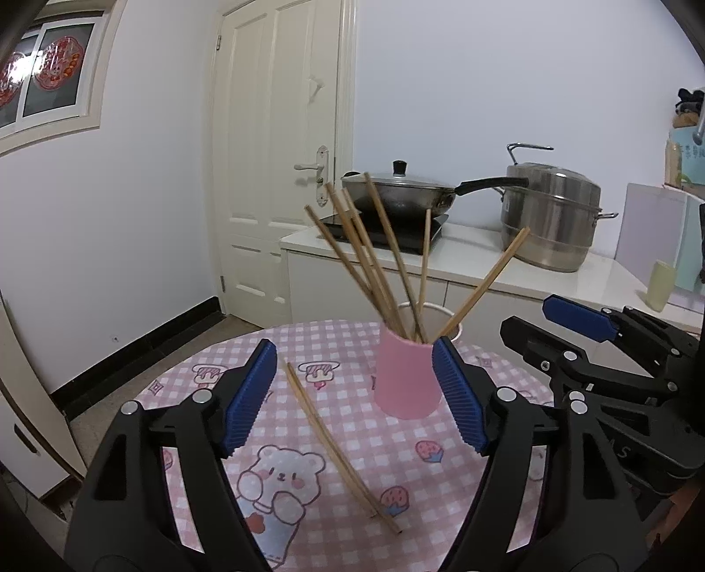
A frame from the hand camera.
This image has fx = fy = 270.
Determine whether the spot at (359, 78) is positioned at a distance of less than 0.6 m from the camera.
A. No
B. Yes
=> A
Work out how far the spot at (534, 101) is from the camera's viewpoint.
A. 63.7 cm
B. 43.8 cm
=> A
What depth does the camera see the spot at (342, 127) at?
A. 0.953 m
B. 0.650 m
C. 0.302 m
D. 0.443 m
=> A
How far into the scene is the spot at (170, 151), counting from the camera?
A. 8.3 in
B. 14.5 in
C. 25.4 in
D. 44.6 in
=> D
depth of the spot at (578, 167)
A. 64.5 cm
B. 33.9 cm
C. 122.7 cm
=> A
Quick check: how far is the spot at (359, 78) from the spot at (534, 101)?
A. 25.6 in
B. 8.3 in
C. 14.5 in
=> A
